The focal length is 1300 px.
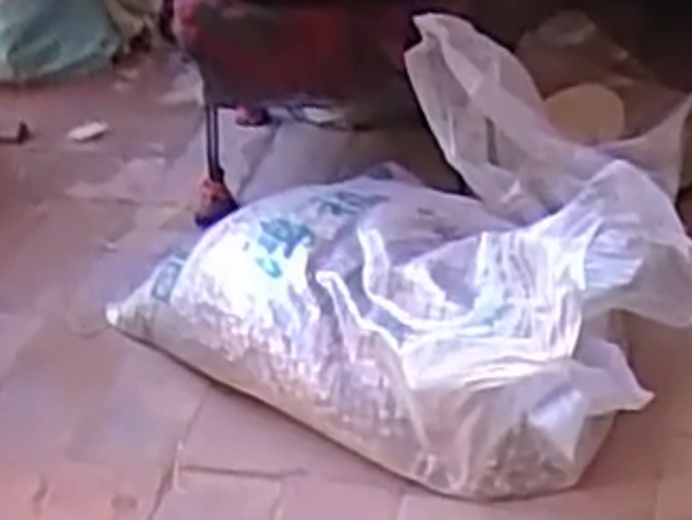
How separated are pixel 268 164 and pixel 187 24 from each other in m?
0.234

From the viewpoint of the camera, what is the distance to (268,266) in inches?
50.36

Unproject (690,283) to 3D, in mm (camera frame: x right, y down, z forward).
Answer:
(325, 22, 1207)

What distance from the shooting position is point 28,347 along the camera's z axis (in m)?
1.402

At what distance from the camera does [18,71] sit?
5.741 ft

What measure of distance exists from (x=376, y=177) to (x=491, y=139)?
140mm

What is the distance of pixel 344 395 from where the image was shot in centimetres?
119.4

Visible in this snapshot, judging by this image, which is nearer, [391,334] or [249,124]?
[391,334]

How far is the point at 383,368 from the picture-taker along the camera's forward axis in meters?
1.194

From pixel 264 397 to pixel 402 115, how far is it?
0.442 metres

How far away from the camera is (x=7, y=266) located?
4.780 ft

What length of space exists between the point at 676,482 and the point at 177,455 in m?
0.481

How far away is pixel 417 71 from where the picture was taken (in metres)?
1.303

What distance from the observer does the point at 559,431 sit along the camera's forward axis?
1168 mm

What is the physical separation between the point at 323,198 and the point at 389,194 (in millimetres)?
75

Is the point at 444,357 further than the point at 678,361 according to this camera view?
No

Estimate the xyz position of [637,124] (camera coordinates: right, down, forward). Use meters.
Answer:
(0.373, -0.174, 1.642)

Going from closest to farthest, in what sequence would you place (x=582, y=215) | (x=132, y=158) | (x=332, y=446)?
(x=582, y=215) < (x=332, y=446) < (x=132, y=158)

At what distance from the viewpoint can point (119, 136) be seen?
1.716 meters

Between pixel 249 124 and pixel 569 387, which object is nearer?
pixel 569 387

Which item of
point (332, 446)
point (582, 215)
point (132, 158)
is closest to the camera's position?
point (582, 215)

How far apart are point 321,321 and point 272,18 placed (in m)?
0.336

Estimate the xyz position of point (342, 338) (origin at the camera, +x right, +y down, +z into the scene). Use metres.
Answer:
(-0.003, 0.073, 1.213)
